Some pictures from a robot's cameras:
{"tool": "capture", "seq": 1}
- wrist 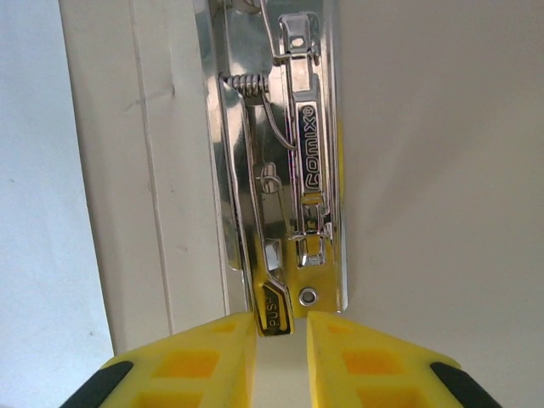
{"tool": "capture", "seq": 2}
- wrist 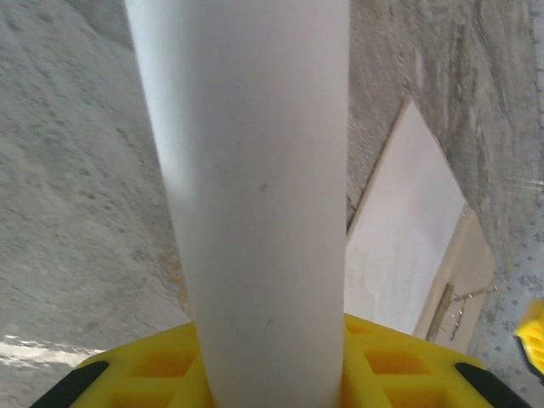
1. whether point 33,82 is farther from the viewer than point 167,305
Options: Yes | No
No
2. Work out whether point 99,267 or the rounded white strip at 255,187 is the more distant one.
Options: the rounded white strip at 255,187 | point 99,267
point 99,267
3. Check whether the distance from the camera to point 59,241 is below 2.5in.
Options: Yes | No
No
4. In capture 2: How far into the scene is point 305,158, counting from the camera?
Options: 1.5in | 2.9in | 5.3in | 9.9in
1.5in
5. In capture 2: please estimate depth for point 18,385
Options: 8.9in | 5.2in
5.2in
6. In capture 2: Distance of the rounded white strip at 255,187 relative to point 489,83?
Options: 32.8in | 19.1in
19.1in
